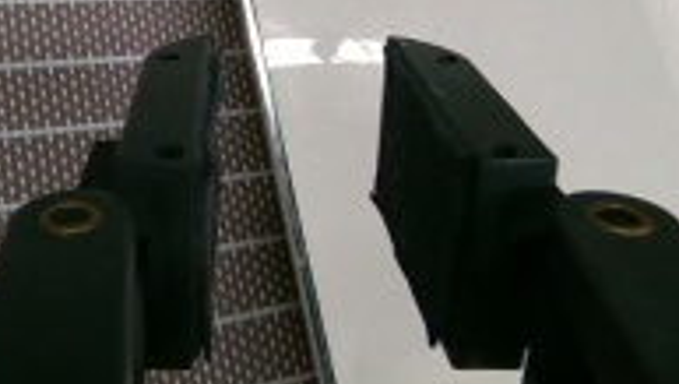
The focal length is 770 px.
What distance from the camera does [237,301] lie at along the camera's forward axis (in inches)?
5.44

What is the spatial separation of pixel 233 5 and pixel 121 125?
0.119 ft

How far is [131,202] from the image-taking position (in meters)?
0.07

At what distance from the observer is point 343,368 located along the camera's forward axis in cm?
14.4

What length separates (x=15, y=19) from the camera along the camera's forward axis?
0.13m

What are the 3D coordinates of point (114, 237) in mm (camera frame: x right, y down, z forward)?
(-20, 4, 68)

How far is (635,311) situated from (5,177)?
0.10 m

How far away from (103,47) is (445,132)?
0.255 ft

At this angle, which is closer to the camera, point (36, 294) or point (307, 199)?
point (36, 294)

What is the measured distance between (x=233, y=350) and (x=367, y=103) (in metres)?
0.06

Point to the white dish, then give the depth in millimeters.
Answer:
(613, 100), 193 millimeters

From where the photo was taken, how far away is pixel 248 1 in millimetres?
134

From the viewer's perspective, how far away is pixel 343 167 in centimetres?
15.2

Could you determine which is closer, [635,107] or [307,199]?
[307,199]

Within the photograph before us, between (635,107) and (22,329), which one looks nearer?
(22,329)

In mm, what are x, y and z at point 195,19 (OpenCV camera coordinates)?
(-29, -34, 147)

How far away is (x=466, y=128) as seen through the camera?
8.5cm

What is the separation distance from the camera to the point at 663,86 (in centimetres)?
20.4
